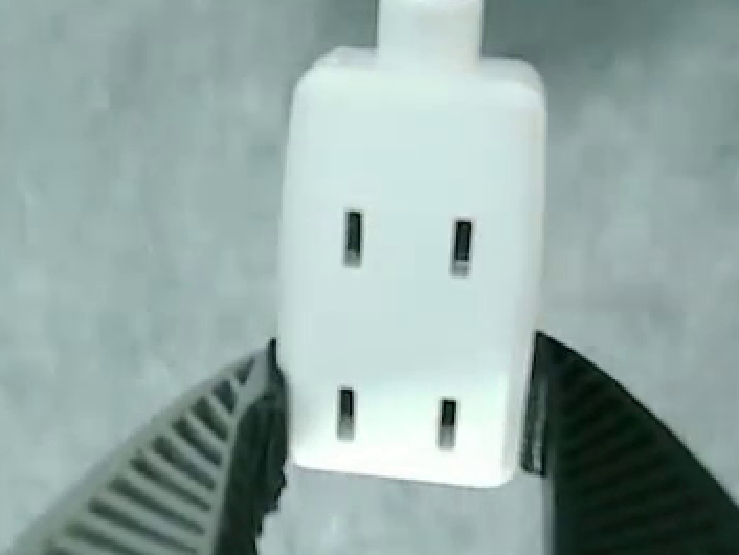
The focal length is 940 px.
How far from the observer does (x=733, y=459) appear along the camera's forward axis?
0.194 meters

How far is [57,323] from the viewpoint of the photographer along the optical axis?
0.197 metres

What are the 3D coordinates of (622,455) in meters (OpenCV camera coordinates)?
(0.028, 0.019, 0.103)

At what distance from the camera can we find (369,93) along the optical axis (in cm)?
10.6

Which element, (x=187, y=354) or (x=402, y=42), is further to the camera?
(x=187, y=354)

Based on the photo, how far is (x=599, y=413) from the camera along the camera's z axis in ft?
0.364

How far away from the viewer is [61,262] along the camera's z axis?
19.1 cm

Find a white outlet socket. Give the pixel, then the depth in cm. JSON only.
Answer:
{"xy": [415, 235], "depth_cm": 10.9}

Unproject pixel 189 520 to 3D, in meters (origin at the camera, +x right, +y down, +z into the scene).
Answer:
(-0.018, 0.024, 0.096)

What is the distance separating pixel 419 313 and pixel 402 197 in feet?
0.046

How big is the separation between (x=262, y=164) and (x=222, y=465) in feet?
0.284

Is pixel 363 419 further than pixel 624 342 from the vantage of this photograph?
No

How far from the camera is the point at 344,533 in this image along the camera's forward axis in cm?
21.1

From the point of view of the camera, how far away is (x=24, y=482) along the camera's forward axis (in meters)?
0.215

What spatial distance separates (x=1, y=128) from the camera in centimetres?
18.1

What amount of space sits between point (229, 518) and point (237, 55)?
0.324 feet

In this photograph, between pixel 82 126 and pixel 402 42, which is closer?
pixel 402 42

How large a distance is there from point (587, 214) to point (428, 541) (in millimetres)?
82
